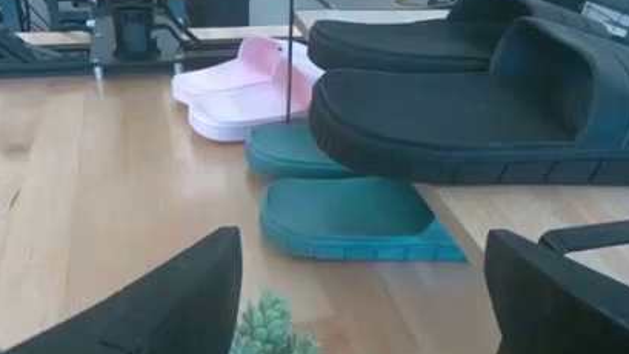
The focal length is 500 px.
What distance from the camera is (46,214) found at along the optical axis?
1.465 feet

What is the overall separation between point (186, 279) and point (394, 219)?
1.198 feet

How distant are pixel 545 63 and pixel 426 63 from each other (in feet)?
0.249

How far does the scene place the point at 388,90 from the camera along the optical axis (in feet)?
0.916

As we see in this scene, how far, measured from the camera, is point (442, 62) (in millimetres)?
339

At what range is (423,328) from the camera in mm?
375

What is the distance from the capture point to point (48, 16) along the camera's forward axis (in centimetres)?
214.7

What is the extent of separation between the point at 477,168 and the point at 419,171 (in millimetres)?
30

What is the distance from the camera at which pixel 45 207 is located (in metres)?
0.455

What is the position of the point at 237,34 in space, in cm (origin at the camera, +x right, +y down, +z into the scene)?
(-13.8, -25.5, 89.6)

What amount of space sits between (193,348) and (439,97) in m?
0.230

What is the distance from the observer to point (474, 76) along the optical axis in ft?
1.026

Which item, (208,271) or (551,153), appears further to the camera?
(551,153)

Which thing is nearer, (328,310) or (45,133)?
(328,310)

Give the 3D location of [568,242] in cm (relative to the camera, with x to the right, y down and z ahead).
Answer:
(8.8, 2.3, 17.2)

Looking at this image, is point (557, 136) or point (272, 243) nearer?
point (557, 136)

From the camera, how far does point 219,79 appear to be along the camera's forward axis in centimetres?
65.7

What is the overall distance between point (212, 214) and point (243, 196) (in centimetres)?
4.1

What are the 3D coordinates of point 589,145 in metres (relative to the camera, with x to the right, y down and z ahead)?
(0.138, -0.016, 0.249)

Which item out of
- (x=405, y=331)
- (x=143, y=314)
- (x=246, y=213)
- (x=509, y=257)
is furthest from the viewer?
(x=246, y=213)

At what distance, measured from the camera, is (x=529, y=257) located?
9.0 centimetres

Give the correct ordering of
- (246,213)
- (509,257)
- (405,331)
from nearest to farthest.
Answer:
(509,257) → (405,331) → (246,213)

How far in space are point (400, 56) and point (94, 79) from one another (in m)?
0.516
